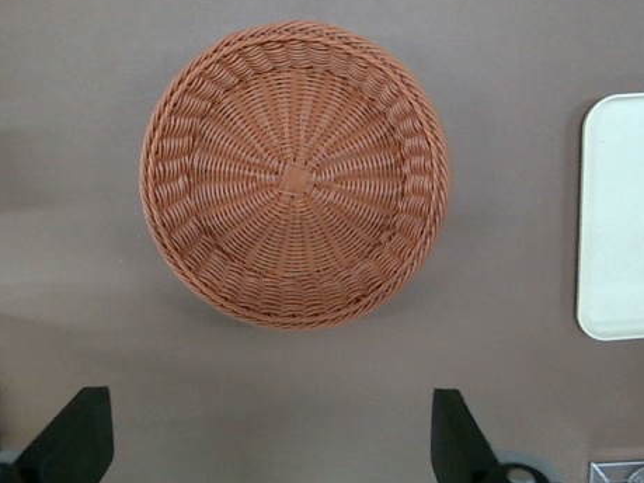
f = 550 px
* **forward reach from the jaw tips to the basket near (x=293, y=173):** 15.8 inches
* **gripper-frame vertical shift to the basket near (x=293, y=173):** 1.4 inches up
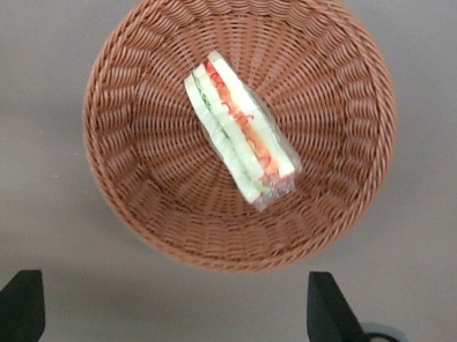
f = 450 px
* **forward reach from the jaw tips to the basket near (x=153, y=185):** 12.3 inches
